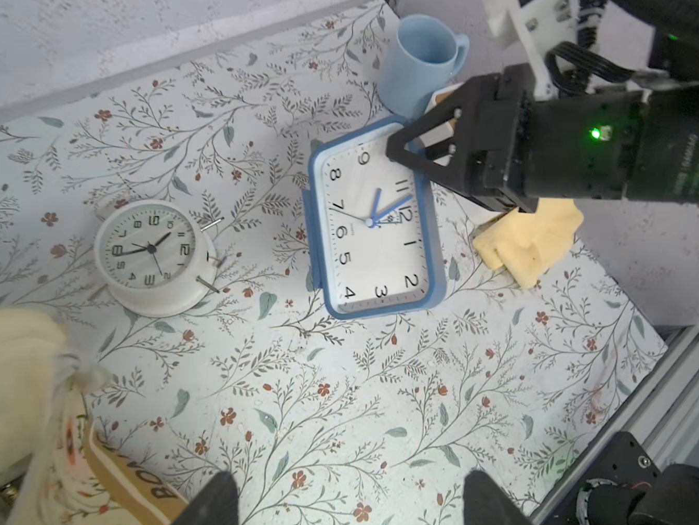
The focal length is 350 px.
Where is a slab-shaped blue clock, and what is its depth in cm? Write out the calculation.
Location: (377, 270)
Edge pixels: (356, 132), (384, 314)
Size in the image = sqrt((384 - 356)^2 + (314 - 132)^2) = 184 px
True size: about 14.5 cm
Depth = focal length * true size / size in the image = 350 * 14.5 / 184 = 27.6 cm
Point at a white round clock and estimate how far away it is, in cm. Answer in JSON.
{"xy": [156, 259], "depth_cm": 35.0}
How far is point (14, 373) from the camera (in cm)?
21.5
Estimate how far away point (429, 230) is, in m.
0.27
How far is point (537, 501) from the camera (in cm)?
39.2
